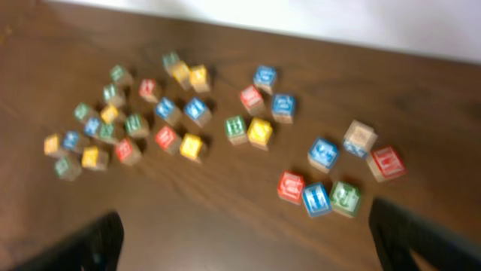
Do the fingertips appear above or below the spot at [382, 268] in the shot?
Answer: above
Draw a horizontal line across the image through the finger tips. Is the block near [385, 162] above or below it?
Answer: above
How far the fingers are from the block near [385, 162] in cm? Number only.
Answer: 29.6
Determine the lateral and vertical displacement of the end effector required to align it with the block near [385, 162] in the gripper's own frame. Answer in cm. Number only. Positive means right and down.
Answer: 19.2, 9.4
